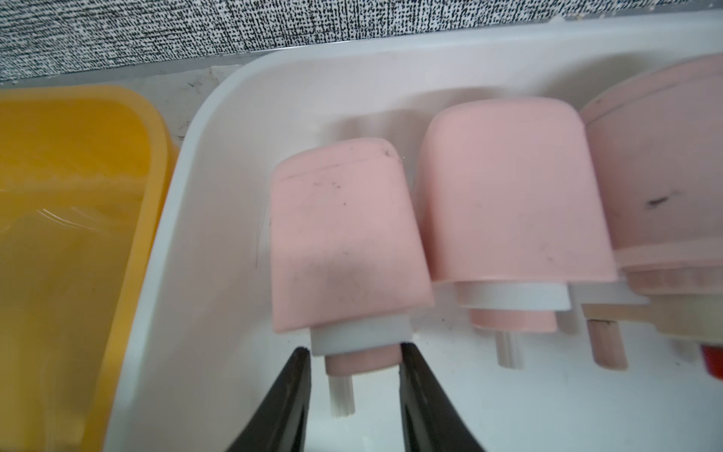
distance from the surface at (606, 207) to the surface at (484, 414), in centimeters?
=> About 11.1cm.
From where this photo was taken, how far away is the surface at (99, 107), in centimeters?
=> About 13.7cm.
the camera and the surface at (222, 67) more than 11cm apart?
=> Yes.
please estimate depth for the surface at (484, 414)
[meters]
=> About 0.133m.
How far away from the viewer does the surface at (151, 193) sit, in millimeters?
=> About 106mm.
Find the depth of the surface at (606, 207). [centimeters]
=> About 8.9cm.
